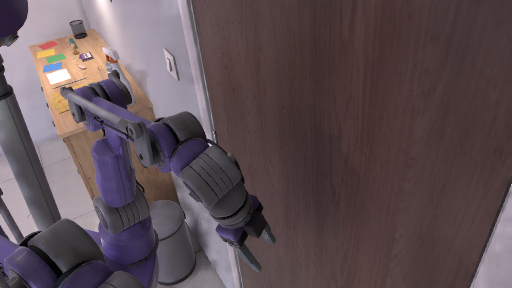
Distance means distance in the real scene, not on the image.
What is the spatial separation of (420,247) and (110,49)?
1.56 m

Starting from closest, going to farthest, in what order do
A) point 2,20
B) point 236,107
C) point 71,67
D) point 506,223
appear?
1. point 506,223
2. point 2,20
3. point 236,107
4. point 71,67

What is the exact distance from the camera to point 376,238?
0.64m

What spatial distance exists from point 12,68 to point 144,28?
6.085ft

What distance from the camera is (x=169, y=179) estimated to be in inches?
85.55

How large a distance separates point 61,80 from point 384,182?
203.1 centimetres

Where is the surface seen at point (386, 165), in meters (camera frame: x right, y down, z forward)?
(0.175, 0.029, 0.546)

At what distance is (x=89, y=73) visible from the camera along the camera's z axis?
2.19 meters

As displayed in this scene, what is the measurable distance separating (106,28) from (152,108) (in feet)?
2.33

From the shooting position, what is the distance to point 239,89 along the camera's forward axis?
0.90 m

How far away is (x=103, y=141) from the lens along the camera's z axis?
982 millimetres

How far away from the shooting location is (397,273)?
620mm

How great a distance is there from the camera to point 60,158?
2988 millimetres

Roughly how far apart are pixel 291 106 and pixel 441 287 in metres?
0.36

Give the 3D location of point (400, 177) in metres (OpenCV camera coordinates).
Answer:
(0.188, 0.044, 0.530)

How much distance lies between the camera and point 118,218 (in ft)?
3.45

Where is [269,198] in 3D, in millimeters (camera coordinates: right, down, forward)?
(33, 133, 994)

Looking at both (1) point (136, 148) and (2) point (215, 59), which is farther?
(2) point (215, 59)

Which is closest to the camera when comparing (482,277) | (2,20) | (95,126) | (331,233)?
(482,277)

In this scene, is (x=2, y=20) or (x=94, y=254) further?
(x=2, y=20)

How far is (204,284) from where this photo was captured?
2.04 metres

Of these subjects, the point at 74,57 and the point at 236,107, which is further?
the point at 74,57

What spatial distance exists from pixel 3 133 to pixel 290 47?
0.52 m
